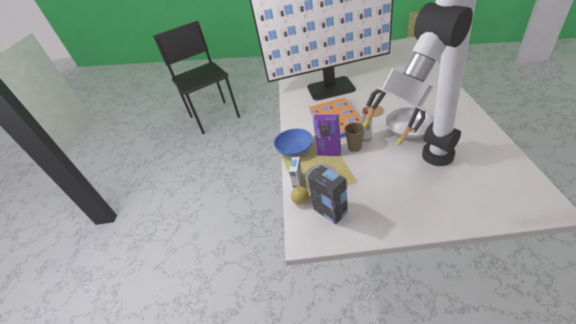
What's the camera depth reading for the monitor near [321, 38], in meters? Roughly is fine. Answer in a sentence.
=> Relative to the camera, the monitor near [321, 38] sits at a depth of 1.4 m.
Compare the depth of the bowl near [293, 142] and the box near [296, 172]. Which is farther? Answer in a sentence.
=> Comparing how far the bowl near [293, 142] and the box near [296, 172] are from the camera, the farther is the bowl.
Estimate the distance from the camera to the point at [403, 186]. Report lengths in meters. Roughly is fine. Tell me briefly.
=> The depth of the point at [403, 186] is 1.0 m.
